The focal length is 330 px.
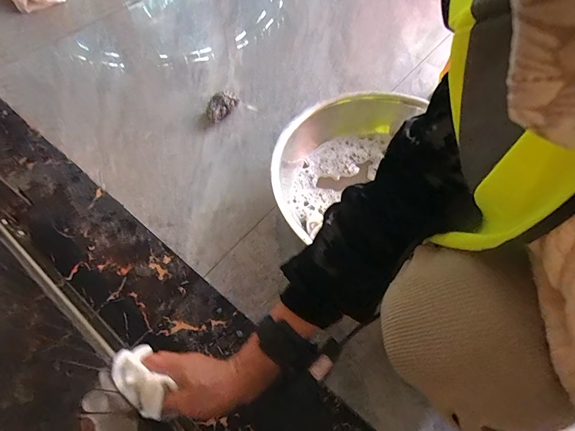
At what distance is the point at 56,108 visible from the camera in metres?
0.780

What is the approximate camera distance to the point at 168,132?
0.746 meters

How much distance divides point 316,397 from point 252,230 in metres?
0.298

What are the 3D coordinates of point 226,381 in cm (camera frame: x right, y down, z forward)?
(-6.0, 16.4, 32.5)

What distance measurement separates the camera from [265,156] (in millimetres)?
711

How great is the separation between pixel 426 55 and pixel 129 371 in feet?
3.183

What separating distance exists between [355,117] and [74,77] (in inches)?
28.29

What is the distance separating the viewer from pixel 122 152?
71.1 centimetres

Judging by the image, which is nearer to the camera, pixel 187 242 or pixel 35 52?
pixel 187 242

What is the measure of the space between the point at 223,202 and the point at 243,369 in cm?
37.9

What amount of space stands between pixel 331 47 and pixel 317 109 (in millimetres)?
380

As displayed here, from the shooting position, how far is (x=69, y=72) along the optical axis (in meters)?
0.838

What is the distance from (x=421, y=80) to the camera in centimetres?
85.7

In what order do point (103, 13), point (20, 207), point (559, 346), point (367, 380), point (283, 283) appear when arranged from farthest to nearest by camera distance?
point (103, 13), point (20, 207), point (283, 283), point (367, 380), point (559, 346)

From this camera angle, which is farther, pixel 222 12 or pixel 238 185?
pixel 222 12

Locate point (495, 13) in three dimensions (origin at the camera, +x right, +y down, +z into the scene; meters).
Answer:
(0.101, -0.098, 0.160)

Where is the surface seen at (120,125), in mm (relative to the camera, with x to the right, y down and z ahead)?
(-381, -205, 753)

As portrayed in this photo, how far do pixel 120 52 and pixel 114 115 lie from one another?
0.226 metres

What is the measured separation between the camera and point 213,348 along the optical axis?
51.2 cm

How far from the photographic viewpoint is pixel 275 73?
0.857 meters

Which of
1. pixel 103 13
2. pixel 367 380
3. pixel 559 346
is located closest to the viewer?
pixel 559 346

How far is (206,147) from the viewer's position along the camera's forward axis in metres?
0.715

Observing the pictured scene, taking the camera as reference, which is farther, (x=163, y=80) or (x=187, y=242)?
(x=163, y=80)
